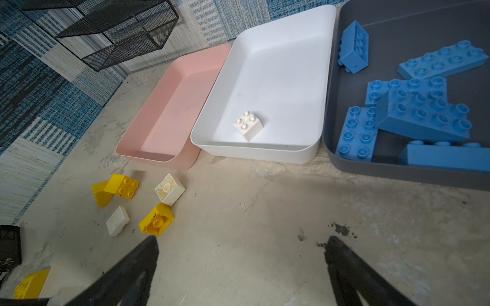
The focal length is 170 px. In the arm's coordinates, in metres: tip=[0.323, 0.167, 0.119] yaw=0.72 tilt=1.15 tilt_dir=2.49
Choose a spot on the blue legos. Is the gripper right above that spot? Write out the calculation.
Blue legos: at (421, 113)
Going straight down, the gripper lands at: (283, 265)
Error right in the image ≈ 0.149 m
Error up in the image ≈ 0.098 m
Image right, in the arm's axes = (cos(yaw), sin(yaw)) = (cos(0.72), sin(0.72)) = (0.752, 0.659)
Image up, in the arm's axes = (-sin(yaw), cos(yaw)) = (-0.659, 0.752)
Move = error right × image right + error up × image up = 0.149 × (0.752, 0.659) + 0.098 × (-0.659, 0.752) = (0.047, 0.172) m
Goal = tip + move = (0.323, 0.167) + (0.047, 0.172) = (0.370, 0.339) m
Length of the move = √(0.047² + 0.172²) = 0.178 m
Lined up (within 0.02 m)? 0.178 ≥ 0.02, so no
